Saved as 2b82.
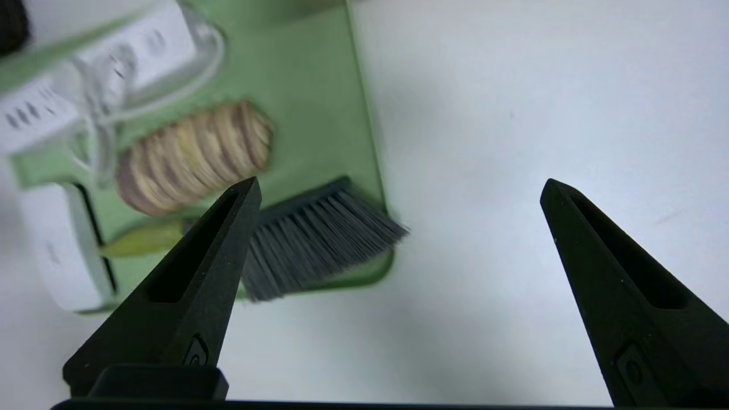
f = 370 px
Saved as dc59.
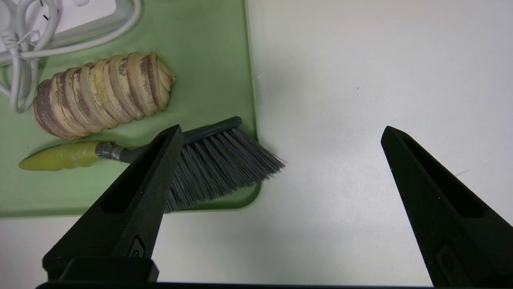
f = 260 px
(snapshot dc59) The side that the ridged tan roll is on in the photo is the left.
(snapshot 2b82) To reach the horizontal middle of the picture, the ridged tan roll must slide right.
